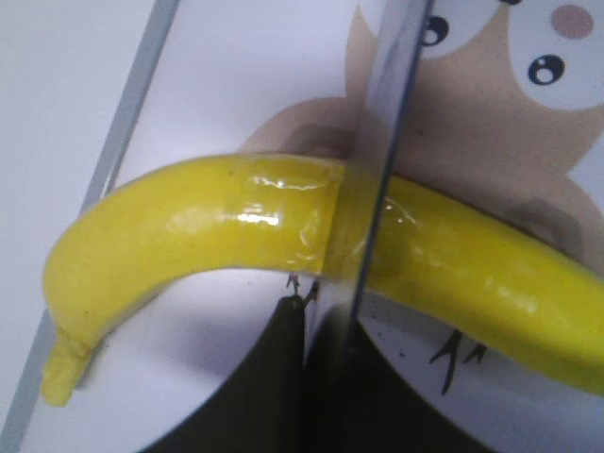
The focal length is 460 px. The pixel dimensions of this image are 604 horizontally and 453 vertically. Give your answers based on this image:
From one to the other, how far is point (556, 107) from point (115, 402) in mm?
174

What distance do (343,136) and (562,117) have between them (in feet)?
0.229

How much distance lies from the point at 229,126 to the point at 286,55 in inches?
1.17

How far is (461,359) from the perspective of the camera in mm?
153

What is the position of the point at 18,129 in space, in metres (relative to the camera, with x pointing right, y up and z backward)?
(-0.096, 0.027, -0.158)

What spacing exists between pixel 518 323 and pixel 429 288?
0.081 feet

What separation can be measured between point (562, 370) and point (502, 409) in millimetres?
35

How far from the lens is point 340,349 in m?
0.089

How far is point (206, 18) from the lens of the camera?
0.152 meters

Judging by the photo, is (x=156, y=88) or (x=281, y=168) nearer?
(x=281, y=168)

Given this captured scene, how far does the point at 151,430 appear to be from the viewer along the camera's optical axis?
0.158 metres

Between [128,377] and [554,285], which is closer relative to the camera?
[554,285]

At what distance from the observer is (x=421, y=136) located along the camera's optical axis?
151 millimetres

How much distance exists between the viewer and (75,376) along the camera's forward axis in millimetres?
151

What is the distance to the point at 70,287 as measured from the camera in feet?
0.430

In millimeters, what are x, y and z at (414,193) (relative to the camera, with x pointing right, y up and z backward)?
(31, 5, -127)

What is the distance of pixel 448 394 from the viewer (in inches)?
6.06

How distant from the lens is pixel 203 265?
0.127 m

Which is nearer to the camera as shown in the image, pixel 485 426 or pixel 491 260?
pixel 491 260

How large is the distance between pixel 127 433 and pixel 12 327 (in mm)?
54

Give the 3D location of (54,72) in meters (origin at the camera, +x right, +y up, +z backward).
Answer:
(-0.083, 0.046, -0.157)
